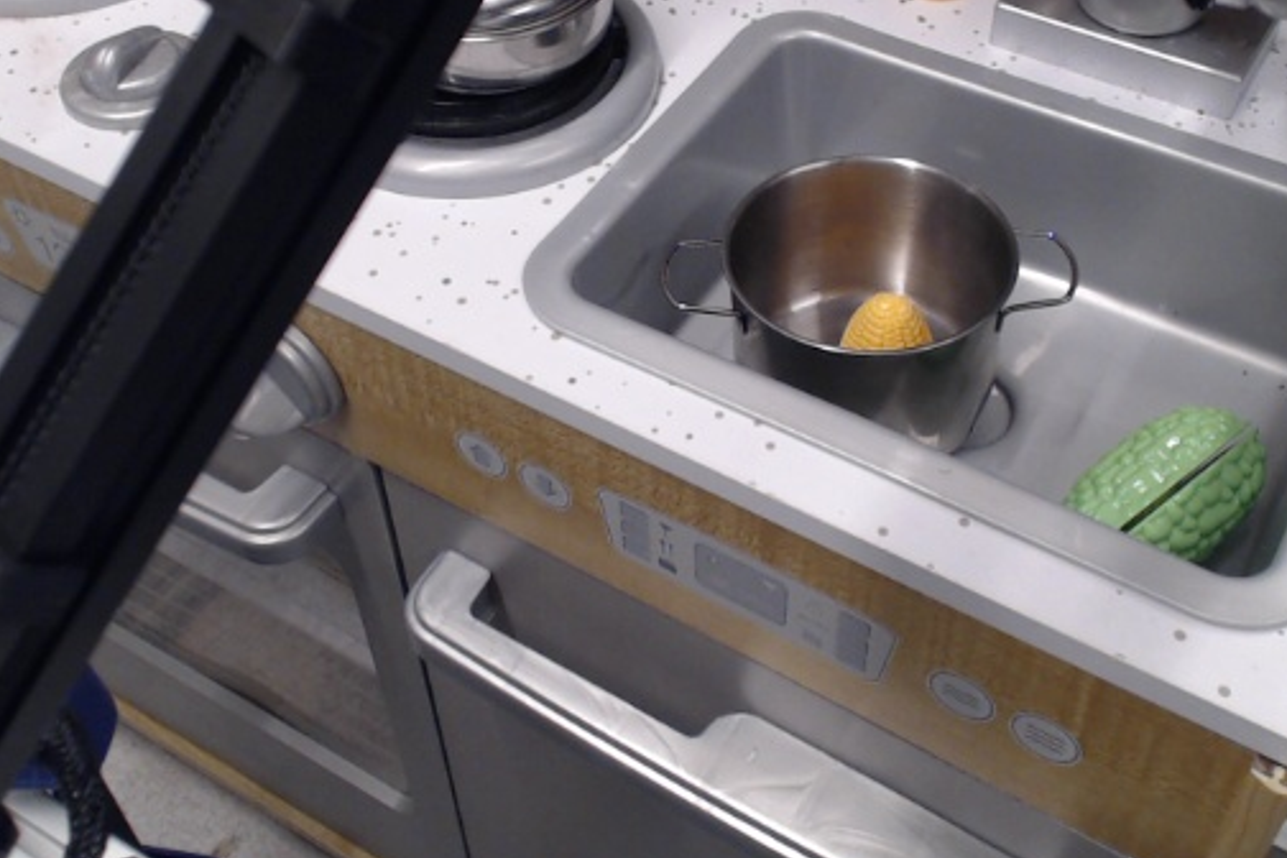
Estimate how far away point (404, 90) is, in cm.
19.0
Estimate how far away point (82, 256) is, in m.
0.188
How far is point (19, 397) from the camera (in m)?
0.188
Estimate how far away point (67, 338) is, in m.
0.186
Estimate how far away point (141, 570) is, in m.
0.198
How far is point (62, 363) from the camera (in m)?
0.186
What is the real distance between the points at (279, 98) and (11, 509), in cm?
5.9
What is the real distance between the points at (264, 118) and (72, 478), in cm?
4.8
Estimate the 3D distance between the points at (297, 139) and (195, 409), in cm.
3.7
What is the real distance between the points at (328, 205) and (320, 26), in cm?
2.3
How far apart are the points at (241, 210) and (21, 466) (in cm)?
4.1
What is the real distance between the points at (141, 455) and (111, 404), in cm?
1.0
